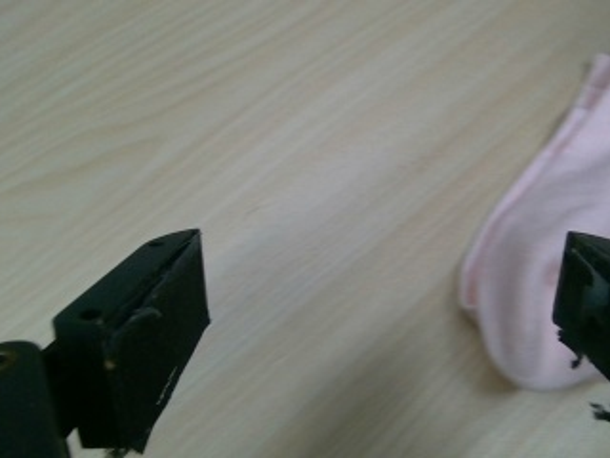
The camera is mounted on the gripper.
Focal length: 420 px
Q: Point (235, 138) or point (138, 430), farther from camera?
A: point (235, 138)
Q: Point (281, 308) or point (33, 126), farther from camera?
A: point (33, 126)
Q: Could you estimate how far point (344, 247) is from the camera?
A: 167 millimeters
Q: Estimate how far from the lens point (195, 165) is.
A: 190 millimeters
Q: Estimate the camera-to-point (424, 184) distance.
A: 177 millimeters
